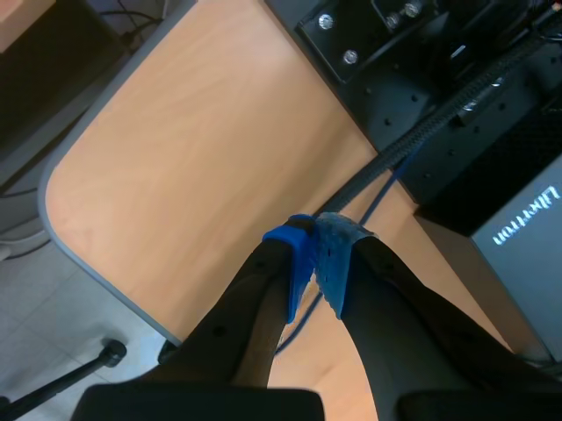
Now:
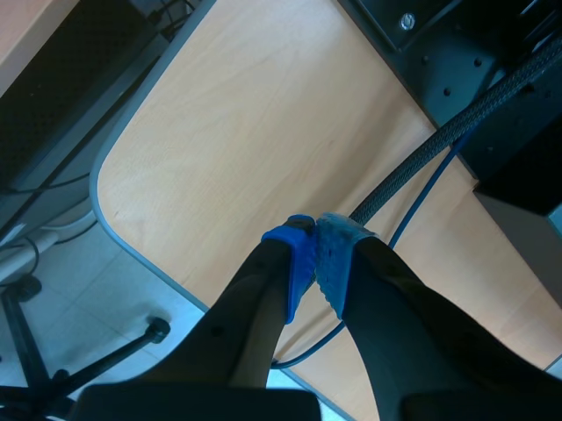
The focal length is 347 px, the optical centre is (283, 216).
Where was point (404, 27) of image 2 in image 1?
[347, 62]
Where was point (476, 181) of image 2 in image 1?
[416, 205]
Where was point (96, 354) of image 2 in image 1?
[42, 380]
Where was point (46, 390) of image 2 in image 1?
out of view
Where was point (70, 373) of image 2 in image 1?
[12, 399]
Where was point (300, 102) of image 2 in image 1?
[252, 123]
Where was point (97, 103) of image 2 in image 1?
[58, 115]
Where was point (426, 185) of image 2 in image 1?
[369, 207]
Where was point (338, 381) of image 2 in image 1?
hidden
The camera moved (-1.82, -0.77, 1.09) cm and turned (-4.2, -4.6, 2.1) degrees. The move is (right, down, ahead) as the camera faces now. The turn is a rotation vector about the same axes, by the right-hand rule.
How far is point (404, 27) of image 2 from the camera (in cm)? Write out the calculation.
Match in image 1: (347, 62)
Lens distortion: small
Corrected for the turn = (347, 62) rotated by (4.2, 4.6, -2.1) degrees = (373, 24)
Shift in x = 373 - 404 = -31 px
Pixels from centre = 373 - 283 = 90 px
Depth = (focal length * move right - pixels from centre * move ahead) / shift = (347 * (-1.82) - 90 * 1.09) / (-31) = (-631.54 - 98.1) / (-31) = -729.64 / (-31) = 23.5 cm
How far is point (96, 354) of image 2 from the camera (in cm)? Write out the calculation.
Match in image 1: (42, 380)
Lens distortion: small
Corrected for the turn = (42, 380) rotated by (4.2, 4.6, -2.1) degrees = (93, 350)
Shift in y = 350 - 354 = -4 px, too small to triangulate
Depth ≈ 111.2 cm
